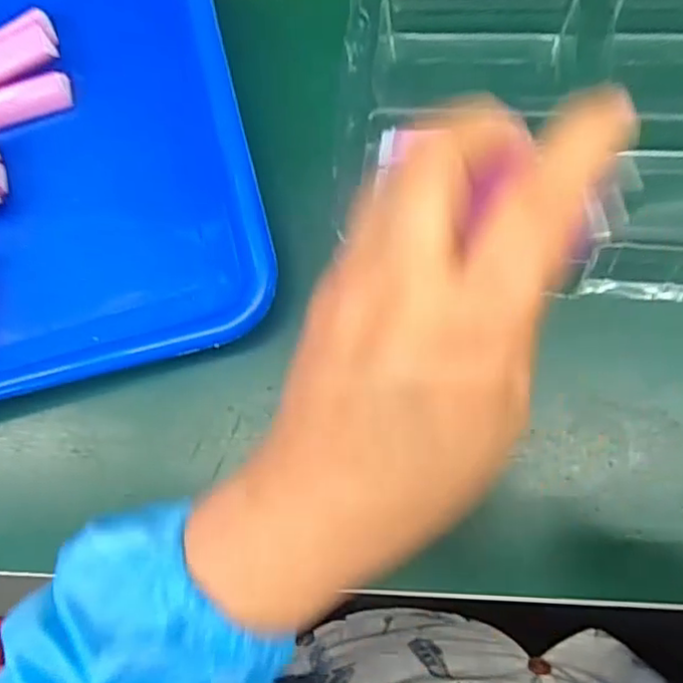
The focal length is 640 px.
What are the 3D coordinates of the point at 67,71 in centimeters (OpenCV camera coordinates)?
(-14.2, -13.5, 34.3)

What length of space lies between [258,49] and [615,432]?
26.6 cm

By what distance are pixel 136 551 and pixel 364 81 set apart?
253 mm

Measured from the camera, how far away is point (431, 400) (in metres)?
0.177

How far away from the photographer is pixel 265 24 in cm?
36.0

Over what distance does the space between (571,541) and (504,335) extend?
227 mm

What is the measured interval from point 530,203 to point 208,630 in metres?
0.164

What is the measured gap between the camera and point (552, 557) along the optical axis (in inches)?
14.14

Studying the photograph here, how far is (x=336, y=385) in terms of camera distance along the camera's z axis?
0.193 meters

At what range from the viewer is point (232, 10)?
35.7 centimetres

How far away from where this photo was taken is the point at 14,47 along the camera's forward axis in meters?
0.330

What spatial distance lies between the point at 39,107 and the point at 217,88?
0.103 metres

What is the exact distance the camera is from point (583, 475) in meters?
0.290

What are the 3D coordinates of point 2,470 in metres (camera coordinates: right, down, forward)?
(-0.175, 0.068, 0.313)

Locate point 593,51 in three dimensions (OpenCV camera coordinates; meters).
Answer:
(0.111, -0.126, 0.318)

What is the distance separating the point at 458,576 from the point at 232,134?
0.889 ft

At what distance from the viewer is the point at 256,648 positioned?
0.208 metres

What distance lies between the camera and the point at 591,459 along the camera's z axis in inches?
11.33
